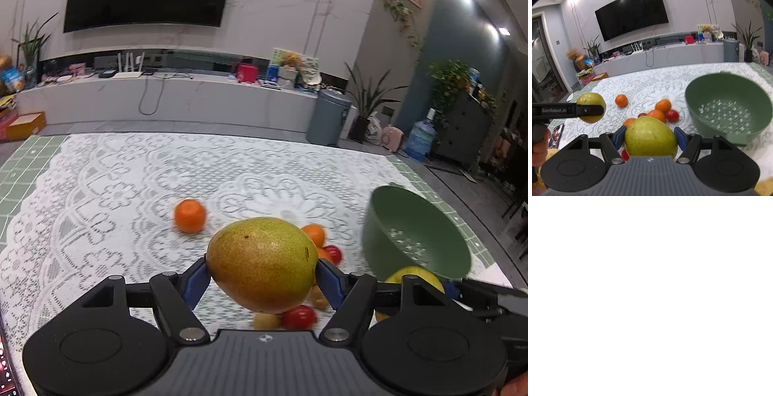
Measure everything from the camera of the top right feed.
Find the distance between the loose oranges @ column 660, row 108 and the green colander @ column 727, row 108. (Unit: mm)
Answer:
185 mm.
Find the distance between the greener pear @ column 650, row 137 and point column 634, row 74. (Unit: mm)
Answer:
549 mm.
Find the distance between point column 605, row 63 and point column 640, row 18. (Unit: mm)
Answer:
1026 mm.
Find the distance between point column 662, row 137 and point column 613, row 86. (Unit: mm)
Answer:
501 mm.
